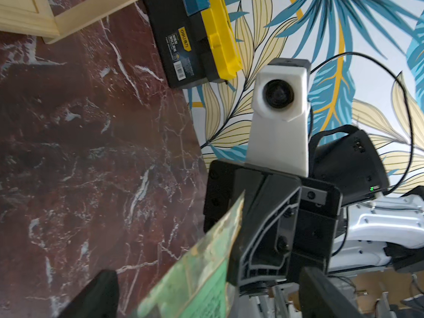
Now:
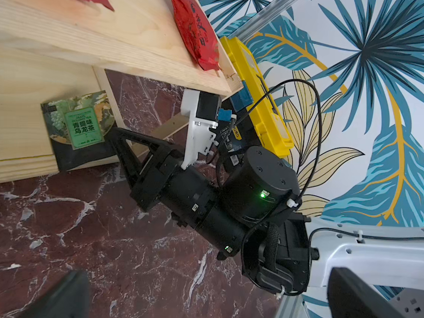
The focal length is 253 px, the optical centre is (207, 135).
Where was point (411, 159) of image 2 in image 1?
[343, 94]
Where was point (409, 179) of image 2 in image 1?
[337, 112]
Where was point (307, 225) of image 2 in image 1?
moved
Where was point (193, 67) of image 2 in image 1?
out of view
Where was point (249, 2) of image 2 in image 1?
out of view
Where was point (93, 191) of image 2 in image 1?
out of view
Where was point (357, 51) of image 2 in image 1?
out of view
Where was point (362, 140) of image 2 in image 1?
hidden
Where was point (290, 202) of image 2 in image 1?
moved
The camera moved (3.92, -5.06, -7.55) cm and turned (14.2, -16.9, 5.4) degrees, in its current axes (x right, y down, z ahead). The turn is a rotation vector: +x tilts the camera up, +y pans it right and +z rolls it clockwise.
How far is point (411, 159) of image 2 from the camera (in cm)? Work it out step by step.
In image 1: (343, 94)
Lens distortion: small
With the camera's turn undone = (343, 94) rotated by (-14.2, 16.9, -5.4) degrees = (454, 136)
Parallax in x = 454 - 411 = 43 px
Pixels from centre = 454 - 207 = 247 px
Depth = (focal length * move right - pixels from centre * move ahead) / parallax = (253 * 3.92 - 247 * (-7.55)) / 43 = (991.76 - (-1864.85)) / 43 = 2856.61 / 43 = 66.4 cm
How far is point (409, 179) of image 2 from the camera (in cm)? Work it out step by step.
In image 1: (337, 112)
Lens distortion: small
With the camera's turn undone = (337, 112) rotated by (-14.2, 16.9, -5.4) degrees = (452, 158)
Parallax in x = 452 - 409 = 43 px
Pixels from centre = 452 - 207 = 245 px
Depth = (focal length * move right - pixels from centre * move ahead) / parallax = (253 * 3.92 - 245 * (-7.55)) / 43 = (991.76 - (-1849.75)) / 43 = 2841.51 / 43 = 66.1 cm
